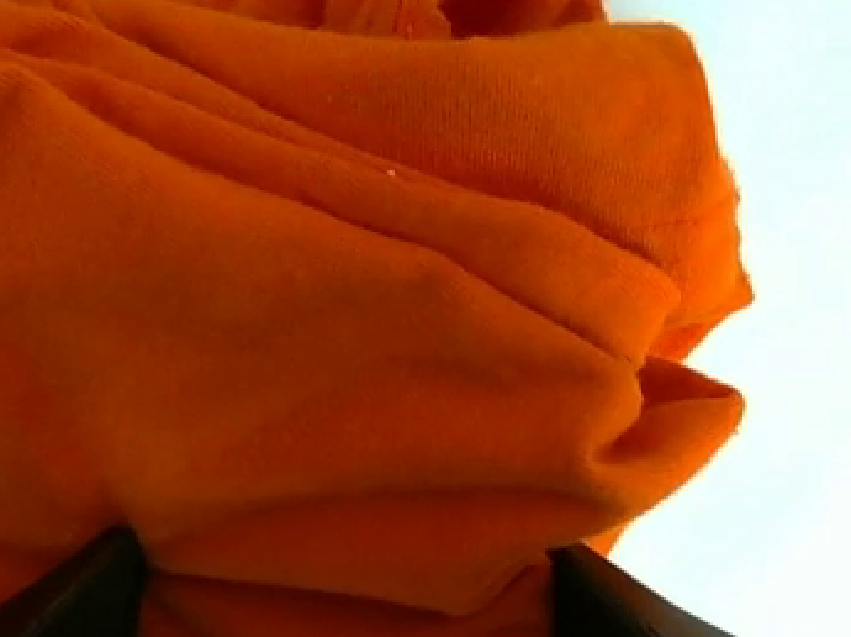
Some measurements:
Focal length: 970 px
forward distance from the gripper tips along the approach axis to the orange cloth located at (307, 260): 0.3 inches.
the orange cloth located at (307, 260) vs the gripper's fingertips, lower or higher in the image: Higher.
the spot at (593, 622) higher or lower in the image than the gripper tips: Lower.
